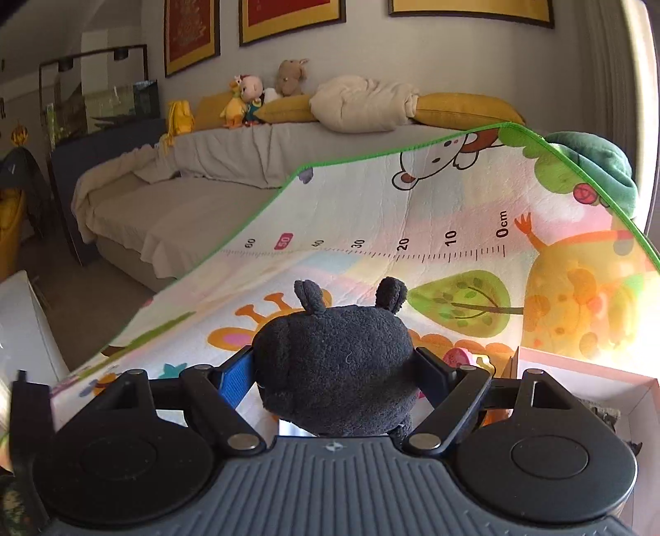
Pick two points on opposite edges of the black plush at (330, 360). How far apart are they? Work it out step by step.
Real size ~ 6.2 cm
Endpoints: (254, 364), (410, 357)
Size in pixels = sqrt((410 - 254)**2 + (364 - 357)**2) = 156 px
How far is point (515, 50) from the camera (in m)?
0.766
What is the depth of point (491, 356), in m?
0.325
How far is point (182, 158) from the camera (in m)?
1.674
